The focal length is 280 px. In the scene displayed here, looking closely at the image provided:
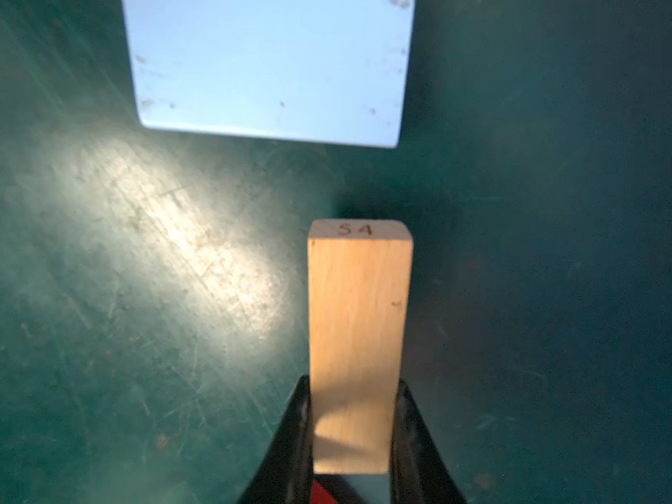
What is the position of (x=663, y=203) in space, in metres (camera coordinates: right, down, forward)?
(0.097, -0.013, 0.083)

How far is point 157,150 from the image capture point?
0.271 feet

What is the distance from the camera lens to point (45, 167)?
85 millimetres

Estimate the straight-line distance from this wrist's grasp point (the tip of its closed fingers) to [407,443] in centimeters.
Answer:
2.6

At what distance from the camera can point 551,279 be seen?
92mm

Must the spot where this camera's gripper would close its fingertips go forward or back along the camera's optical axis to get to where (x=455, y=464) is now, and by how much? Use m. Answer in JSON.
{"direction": "forward", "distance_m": 0.023}

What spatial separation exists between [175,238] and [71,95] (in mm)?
45

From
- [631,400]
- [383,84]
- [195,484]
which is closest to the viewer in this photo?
[383,84]

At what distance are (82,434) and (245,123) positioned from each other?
14.1cm

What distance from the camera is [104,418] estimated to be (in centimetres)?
11.6

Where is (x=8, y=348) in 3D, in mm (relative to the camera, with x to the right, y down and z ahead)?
(-123, 34, 106)

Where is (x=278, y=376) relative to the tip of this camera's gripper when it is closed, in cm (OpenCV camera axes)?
(-2.7, -0.6, 1.1)

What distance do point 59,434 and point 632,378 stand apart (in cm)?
22.5

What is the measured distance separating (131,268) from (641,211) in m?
0.161

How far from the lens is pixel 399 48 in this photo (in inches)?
2.35

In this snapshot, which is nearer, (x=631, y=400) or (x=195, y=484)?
(x=631, y=400)

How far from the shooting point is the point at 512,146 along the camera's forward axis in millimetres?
80

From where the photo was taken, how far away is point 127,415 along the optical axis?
0.378ft

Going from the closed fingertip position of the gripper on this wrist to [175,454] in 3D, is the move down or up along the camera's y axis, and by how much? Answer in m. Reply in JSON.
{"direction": "down", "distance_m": 0.031}

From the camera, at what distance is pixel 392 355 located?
75 millimetres

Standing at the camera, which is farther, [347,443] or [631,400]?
[631,400]

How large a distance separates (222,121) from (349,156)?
0.034 m

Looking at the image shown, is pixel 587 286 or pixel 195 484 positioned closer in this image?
pixel 587 286

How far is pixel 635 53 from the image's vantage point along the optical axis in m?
0.072

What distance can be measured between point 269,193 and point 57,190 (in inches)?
2.59

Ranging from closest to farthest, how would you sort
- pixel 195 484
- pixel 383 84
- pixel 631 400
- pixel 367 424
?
pixel 383 84 → pixel 367 424 → pixel 631 400 → pixel 195 484

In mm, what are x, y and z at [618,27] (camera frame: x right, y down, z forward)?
(72, -53, 70)
